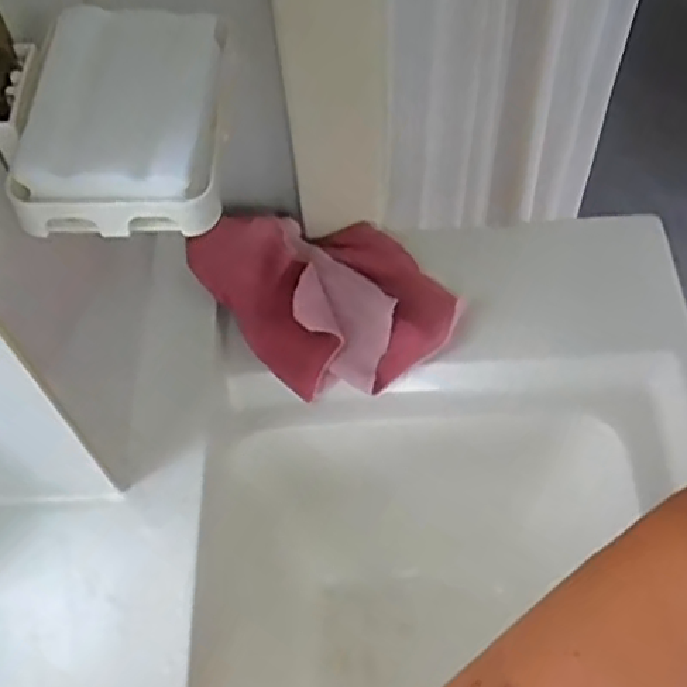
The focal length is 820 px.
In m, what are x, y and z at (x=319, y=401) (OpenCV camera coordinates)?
(-0.016, 0.040, 0.561)

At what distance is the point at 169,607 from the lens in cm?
45.5

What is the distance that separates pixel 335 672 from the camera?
0.65 m

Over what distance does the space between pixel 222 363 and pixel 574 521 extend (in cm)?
27.9

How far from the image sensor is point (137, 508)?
1.591 feet

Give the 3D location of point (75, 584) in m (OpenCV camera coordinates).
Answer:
(-0.152, 0.137, 0.468)

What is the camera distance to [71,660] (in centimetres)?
44.7

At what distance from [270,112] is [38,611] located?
32.6 cm

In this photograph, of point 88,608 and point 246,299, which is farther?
point 246,299

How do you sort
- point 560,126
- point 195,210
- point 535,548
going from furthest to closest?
point 560,126
point 535,548
point 195,210

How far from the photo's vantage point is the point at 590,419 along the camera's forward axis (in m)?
0.55

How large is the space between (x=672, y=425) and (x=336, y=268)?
25.2 cm

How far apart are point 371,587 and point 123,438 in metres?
0.26

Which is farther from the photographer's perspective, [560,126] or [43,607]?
[560,126]

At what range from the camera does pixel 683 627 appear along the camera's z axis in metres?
0.36

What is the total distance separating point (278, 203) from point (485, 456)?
0.24m

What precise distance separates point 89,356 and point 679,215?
147.7 cm

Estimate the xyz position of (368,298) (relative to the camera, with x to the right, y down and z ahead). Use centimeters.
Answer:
(1.8, -3.1, 56.5)

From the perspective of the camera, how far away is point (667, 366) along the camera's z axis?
553mm

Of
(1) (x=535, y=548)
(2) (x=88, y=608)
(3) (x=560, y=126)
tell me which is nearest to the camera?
(2) (x=88, y=608)

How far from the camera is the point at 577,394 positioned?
21.82 inches

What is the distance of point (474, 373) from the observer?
0.56 metres

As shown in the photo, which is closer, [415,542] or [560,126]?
[415,542]
